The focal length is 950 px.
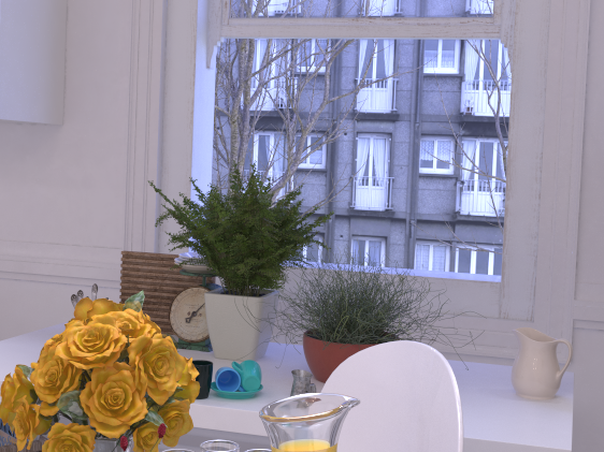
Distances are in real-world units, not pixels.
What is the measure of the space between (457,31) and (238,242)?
3.48ft

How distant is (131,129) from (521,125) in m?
1.26

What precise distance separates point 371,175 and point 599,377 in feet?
12.0

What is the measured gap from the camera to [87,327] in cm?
106

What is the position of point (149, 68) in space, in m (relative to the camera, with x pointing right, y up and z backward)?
(-0.50, 0.52, -3.13)

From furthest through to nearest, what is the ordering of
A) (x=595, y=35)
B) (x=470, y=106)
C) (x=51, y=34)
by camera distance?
(x=470, y=106), (x=51, y=34), (x=595, y=35)

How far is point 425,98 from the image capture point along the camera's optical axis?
622cm

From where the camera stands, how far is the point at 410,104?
246 inches

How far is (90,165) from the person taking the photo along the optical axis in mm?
3212

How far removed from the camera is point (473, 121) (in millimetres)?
6142

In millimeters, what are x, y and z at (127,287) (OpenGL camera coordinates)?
(-523, -183, -2859)

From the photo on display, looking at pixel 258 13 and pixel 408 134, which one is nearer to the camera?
pixel 258 13

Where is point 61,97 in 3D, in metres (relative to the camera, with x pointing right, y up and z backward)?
(-0.81, 0.44, -3.21)

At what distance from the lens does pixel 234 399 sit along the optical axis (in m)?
2.10

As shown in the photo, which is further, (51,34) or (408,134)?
(408,134)

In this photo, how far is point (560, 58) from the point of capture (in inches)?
109

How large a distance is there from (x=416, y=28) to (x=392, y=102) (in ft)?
10.8

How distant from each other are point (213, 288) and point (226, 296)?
0.22 meters

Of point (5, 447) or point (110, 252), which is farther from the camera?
point (110, 252)

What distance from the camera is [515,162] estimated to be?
286cm

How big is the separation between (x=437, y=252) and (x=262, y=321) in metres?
3.91

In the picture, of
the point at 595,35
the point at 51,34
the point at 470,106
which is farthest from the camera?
the point at 470,106

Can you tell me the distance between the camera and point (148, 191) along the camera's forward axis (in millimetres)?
3156
